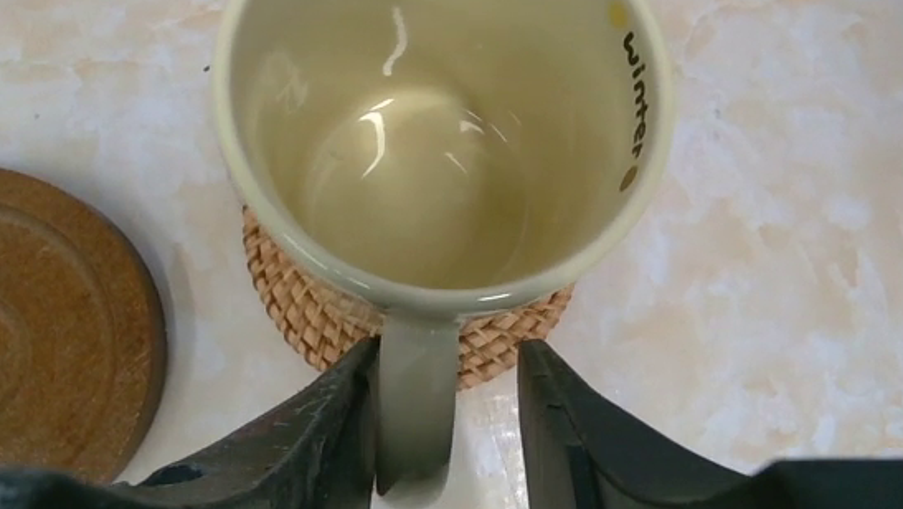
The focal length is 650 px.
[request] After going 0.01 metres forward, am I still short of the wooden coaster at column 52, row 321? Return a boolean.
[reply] True
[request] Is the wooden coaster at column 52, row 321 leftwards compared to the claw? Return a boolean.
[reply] True
